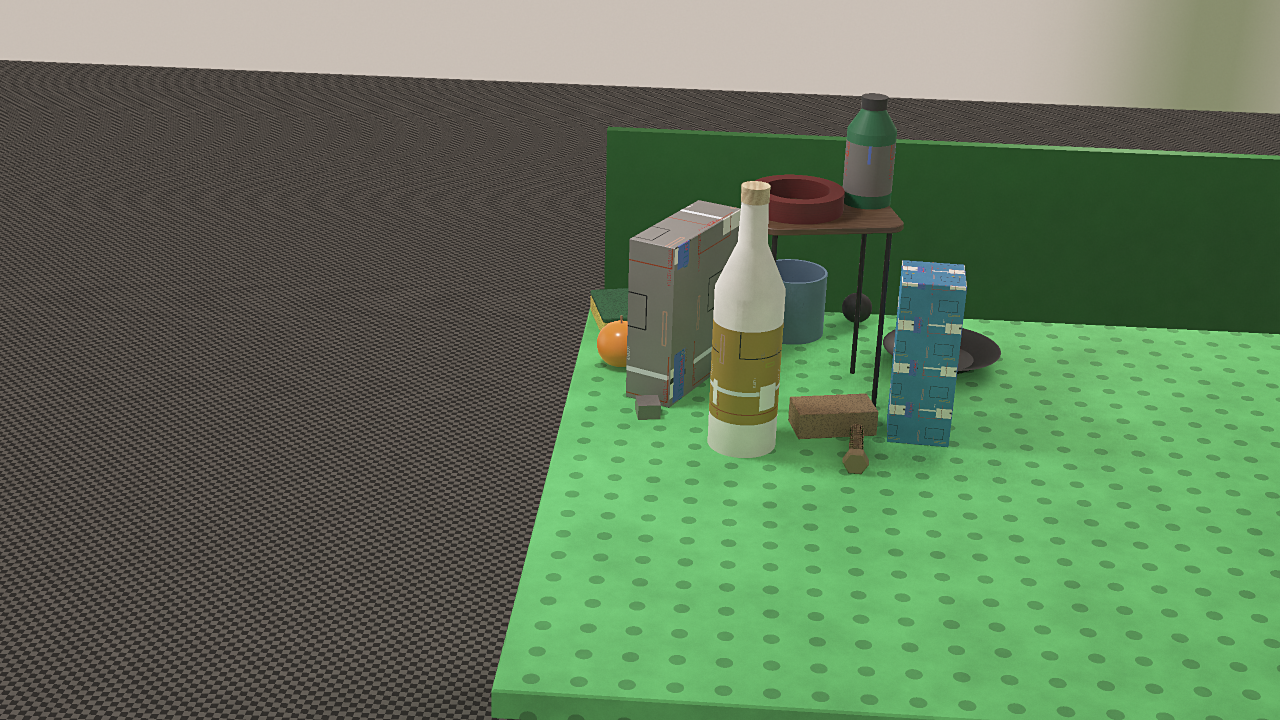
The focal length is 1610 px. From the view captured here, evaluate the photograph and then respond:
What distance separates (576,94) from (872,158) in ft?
15.103

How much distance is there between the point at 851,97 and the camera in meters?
6.385

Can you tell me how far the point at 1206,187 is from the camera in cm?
239.0

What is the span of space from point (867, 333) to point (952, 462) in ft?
1.191

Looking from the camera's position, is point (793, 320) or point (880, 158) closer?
point (880, 158)

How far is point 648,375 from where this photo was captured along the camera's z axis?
1.876 meters

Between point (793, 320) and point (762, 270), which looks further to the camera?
point (793, 320)

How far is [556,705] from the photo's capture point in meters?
1.366

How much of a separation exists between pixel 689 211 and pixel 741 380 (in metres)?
0.277

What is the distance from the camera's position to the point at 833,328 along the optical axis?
211.1 centimetres

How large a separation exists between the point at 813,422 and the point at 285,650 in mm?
1366

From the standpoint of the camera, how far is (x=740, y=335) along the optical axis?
170.9 cm

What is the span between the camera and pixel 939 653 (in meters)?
1.432

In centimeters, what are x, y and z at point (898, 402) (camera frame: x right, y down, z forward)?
(28.8, 4.7, 179.0)

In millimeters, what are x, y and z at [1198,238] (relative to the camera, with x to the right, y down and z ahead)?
(842, -183, 2423)

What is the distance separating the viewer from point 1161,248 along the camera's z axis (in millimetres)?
2433

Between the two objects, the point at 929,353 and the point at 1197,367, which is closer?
the point at 929,353

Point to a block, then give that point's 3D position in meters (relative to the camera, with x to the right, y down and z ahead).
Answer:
(647, 407), at (0.009, 0.054, 1.842)
